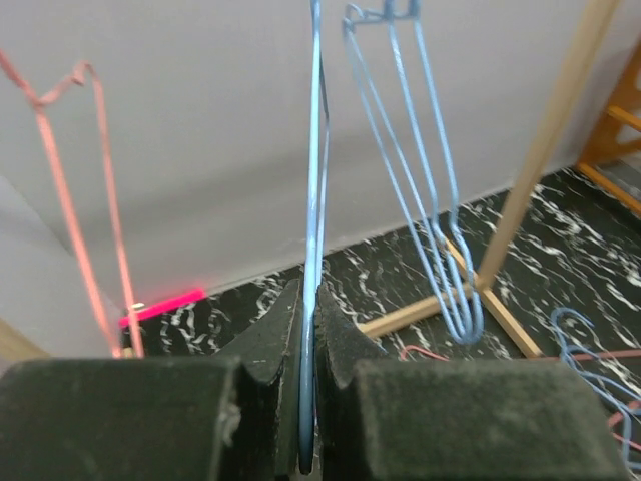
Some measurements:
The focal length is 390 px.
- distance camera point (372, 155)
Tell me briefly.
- Estimated at 67.3 cm.
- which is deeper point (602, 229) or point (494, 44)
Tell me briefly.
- Point (602, 229) is further.
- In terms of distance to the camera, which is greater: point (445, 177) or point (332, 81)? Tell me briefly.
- Point (445, 177), I'd say.
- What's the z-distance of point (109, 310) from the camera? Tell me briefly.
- 69.0 cm from the camera.
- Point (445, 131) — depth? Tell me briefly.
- It's about 68.6 cm away.
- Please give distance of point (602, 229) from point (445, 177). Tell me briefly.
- It comes to 31.9 cm.
